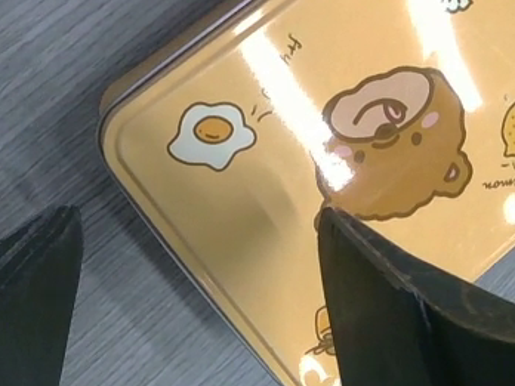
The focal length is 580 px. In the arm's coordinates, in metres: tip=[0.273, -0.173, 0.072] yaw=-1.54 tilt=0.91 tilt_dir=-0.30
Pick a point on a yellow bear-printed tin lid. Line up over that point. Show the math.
Yellow bear-printed tin lid: pixel (432, 79)
Spot straight below the gripper: (187, 215)
Offset right in the image ~ 0.072 m
Offset up in the image ~ 0.038 m
Image right, in the arm's axes = (cos(yaw), sin(yaw)) = (cos(-1.54), sin(-1.54)) = (0.031, -1.000)
Image up, in the arm's axes = (-sin(yaw), cos(yaw)) = (1.000, 0.031)
Move = offset right * image right + offset up * image up = 0.072 * (0.031, -1.000) + 0.038 * (1.000, 0.031) = (0.040, -0.071) m
Goal = tip + move = (0.273, -0.173) + (0.040, -0.071) = (0.313, -0.244) m
Distance to move = sqrt(0.040**2 + (-0.071)**2) = 0.081 m
Lined up before moving (within 0.02 m)? 0.081 >= 0.02, so no
